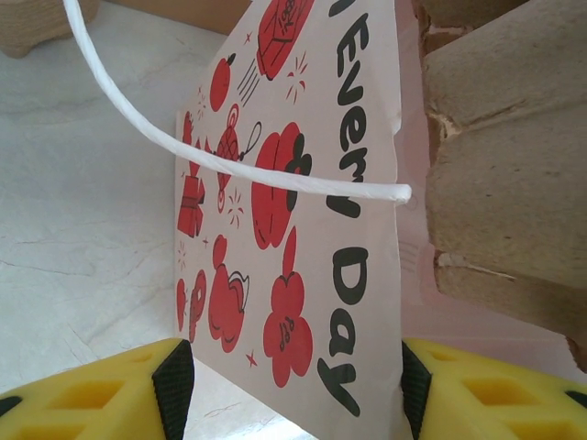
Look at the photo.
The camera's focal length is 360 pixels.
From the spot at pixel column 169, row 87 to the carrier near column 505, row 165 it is thirteen inches.
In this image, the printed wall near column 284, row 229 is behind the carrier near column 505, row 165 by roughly two inches.
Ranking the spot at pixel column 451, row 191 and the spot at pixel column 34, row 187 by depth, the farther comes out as the spot at pixel column 34, row 187.
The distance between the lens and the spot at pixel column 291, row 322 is five inches.
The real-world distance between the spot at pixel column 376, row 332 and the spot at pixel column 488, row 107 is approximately two inches.
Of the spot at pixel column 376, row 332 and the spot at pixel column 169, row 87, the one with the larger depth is the spot at pixel column 169, row 87.
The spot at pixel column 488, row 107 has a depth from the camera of three inches.
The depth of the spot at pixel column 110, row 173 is twelve inches.
